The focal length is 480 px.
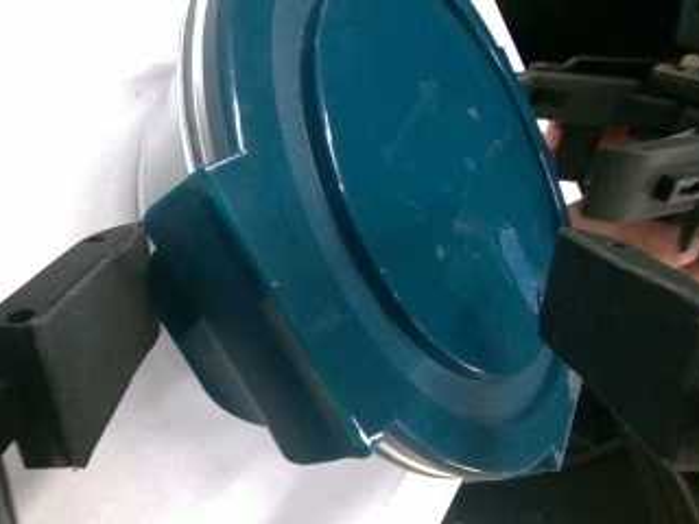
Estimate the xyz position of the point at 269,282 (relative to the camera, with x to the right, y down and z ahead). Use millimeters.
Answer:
(-11, 3, 63)

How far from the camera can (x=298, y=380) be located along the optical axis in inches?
2.69

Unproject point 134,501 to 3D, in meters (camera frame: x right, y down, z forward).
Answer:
(-0.051, 0.057, 0.109)

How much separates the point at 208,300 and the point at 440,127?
75 millimetres

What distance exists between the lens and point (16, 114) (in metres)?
0.11

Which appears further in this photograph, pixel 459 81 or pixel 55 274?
pixel 459 81

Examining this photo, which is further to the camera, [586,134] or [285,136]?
[586,134]

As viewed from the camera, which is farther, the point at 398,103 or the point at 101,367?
the point at 398,103

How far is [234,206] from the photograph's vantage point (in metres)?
0.06

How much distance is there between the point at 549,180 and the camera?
0.16m

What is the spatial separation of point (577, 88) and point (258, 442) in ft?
0.63

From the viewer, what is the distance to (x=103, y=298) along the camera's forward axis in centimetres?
7.4

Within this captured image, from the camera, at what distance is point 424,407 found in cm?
8.8

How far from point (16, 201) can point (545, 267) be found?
0.451ft

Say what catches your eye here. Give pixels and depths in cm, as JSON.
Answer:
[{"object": "lid", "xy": [422, 186], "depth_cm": 9.5}]

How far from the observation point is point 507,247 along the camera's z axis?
5.04 inches

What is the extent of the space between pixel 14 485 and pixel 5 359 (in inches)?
1.84

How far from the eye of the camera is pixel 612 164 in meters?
0.14
